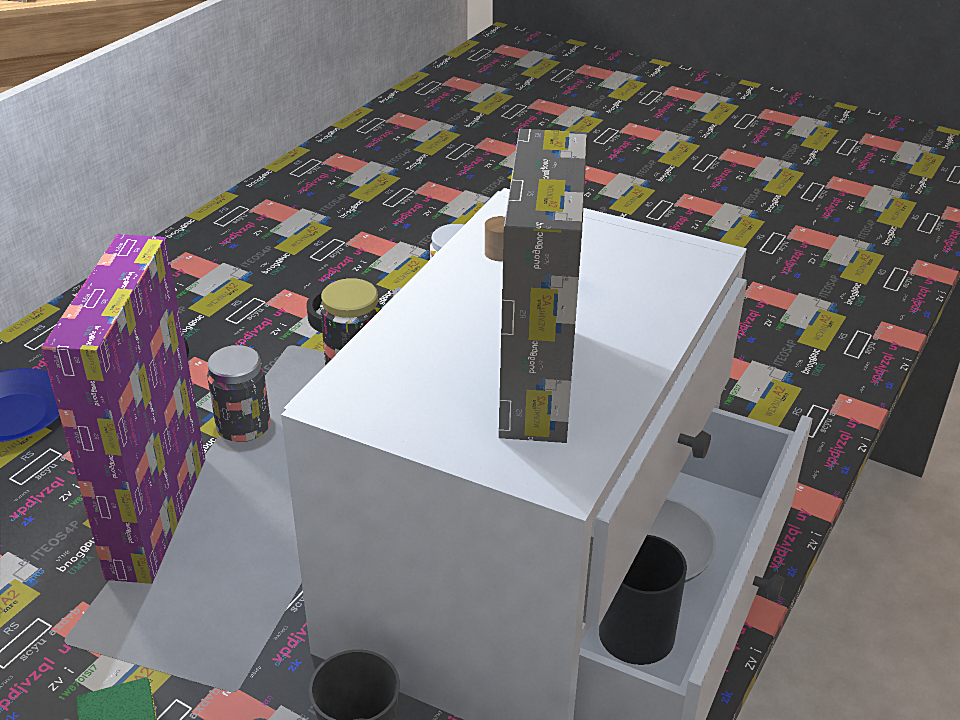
[request] The box at 541,284 and the spot at 496,294: distance?
[reply] Estimated: 10.9 inches.
[request] From the camera, how far is the box at 541,284?
[reply] About 35.3 inches.
[request] Hey, which is nearer the camera, the spot at 509,461 or the jar at 238,393?
[reply] The spot at 509,461 is in front.
[request] What's the depth to the mug at 644,614?
[reply] It's roughly 44.8 inches from the lens.
